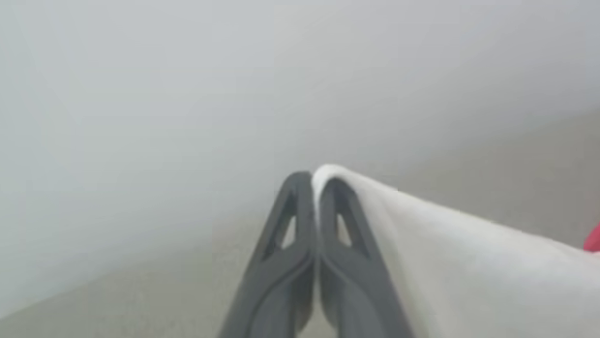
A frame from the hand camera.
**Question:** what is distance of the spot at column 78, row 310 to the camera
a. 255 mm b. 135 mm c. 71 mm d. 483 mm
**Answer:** d.

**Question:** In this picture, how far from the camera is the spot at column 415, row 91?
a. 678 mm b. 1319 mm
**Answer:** a.

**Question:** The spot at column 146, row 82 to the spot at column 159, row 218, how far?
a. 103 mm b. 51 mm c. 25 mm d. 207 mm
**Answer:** d.

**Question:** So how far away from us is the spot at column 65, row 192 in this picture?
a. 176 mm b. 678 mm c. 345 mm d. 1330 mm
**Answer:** b.

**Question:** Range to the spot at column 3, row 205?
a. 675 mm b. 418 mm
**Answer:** a.

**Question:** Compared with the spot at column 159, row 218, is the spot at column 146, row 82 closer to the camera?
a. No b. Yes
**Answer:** b.

